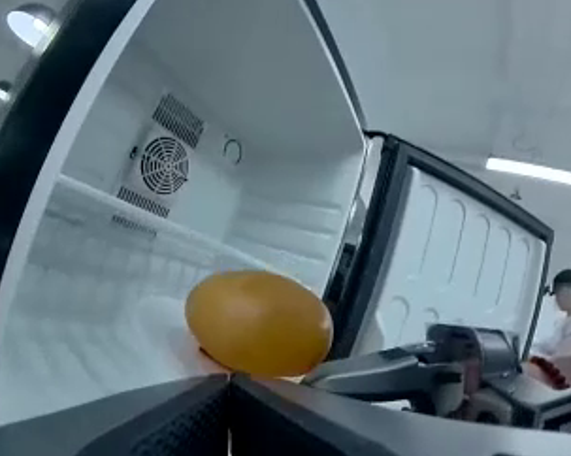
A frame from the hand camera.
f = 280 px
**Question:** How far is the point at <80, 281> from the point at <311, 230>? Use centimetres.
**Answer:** 32.7cm

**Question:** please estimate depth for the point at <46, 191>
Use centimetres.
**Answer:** 9.0cm

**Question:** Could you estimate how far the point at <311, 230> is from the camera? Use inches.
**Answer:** 16.9in

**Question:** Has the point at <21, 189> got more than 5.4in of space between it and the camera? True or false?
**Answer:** false

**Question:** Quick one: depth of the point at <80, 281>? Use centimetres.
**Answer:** 28.7cm

